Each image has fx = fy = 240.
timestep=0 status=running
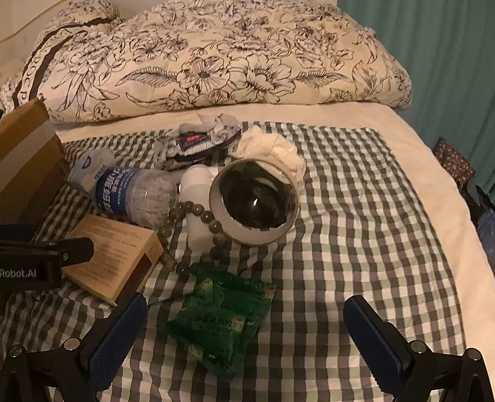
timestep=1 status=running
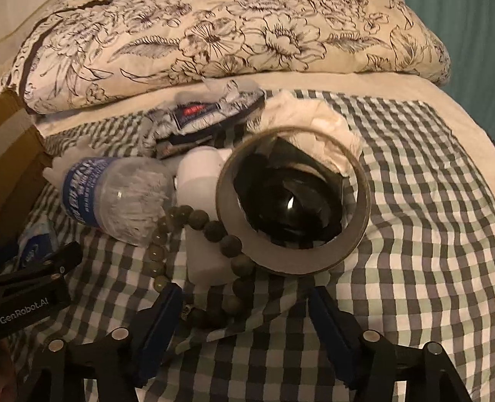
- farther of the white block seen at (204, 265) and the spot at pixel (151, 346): The white block seen at (204, 265)
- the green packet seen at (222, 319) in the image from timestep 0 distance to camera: 15.9 cm
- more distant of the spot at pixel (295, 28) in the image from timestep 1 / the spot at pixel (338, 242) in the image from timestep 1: The spot at pixel (295, 28) in the image from timestep 1
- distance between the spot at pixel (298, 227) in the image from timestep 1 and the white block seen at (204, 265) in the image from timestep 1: 6.2 cm
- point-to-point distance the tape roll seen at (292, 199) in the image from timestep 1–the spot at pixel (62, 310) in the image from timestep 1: 19.1 cm
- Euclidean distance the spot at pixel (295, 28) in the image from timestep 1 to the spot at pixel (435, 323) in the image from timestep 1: 41.5 cm
